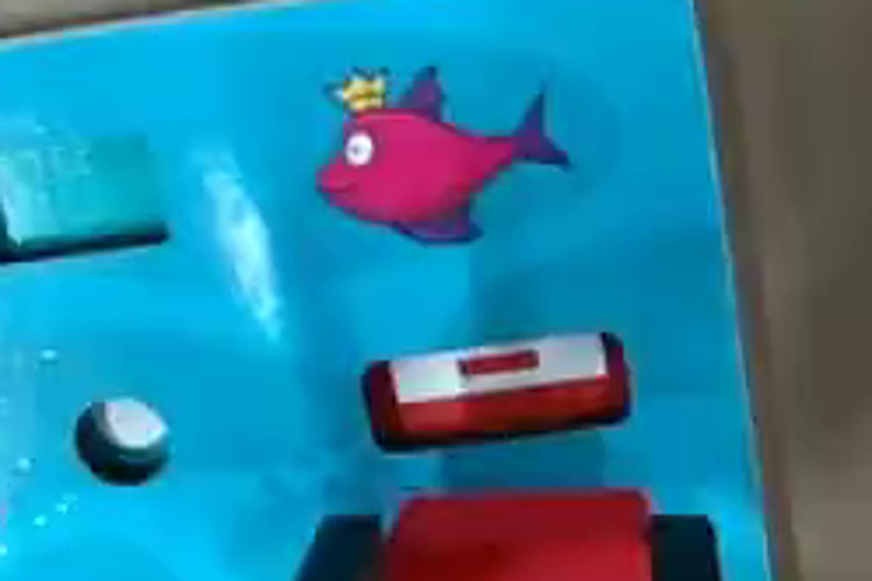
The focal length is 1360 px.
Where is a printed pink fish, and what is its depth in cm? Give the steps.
Location: (428, 155)
Opposite edges: (406, 98), (475, 220)
Size in the image = √((475 - 406)² + (220 - 98)²) = 140 px
Actual size ≈ 1.7 cm
Depth = focal length · actual size / size in the image = 1360 · 1.7 / 140 = 16.5 cm
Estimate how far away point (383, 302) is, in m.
0.17
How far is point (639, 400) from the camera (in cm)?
17.4
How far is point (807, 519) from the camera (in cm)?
18.2
